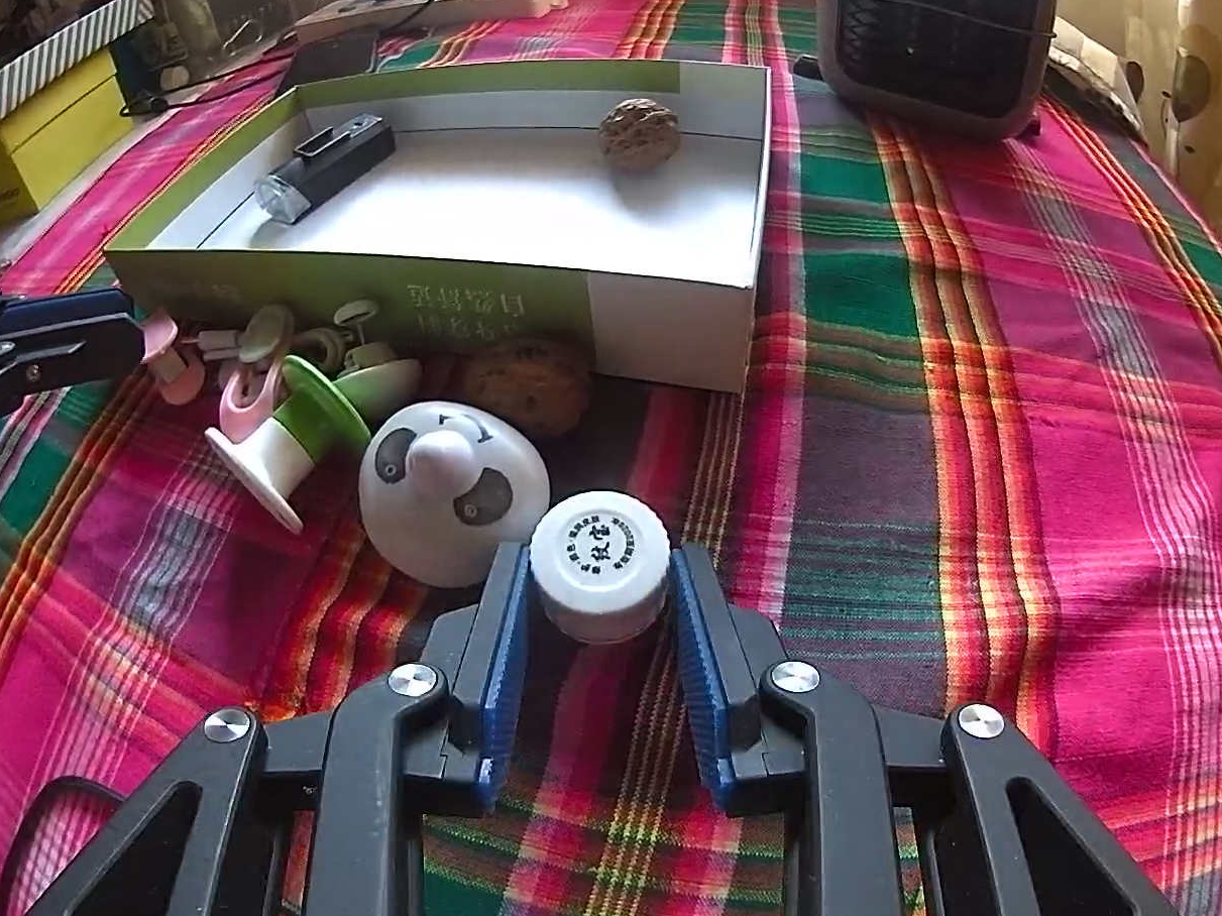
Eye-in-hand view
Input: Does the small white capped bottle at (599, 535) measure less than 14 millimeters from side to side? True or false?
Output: false
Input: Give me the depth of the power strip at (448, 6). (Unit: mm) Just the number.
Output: 416
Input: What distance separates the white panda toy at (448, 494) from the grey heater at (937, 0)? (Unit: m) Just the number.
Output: 0.281
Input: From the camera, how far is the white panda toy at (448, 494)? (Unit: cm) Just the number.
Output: 12.2
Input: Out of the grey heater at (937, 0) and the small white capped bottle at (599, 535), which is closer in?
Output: small white capped bottle
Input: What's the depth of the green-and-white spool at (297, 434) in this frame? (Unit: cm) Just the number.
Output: 13.6
